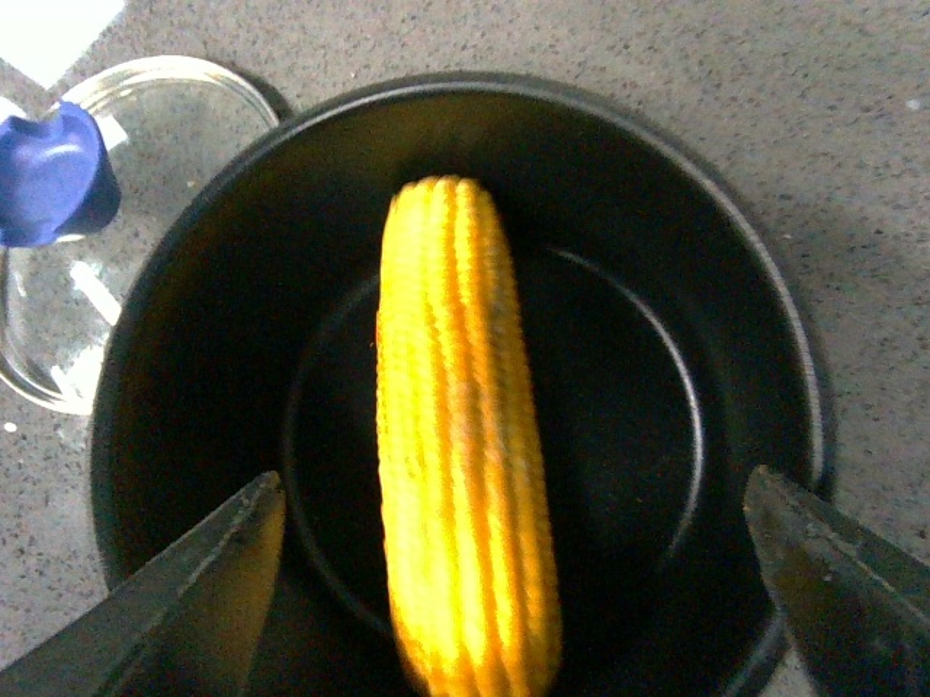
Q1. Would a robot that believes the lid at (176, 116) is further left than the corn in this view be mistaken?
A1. no

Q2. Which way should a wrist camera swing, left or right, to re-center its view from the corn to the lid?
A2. left

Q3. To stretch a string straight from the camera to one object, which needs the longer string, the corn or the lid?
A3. the lid

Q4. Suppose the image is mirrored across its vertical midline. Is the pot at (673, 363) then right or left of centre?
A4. left

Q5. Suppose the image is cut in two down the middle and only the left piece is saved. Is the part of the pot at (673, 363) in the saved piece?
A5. no

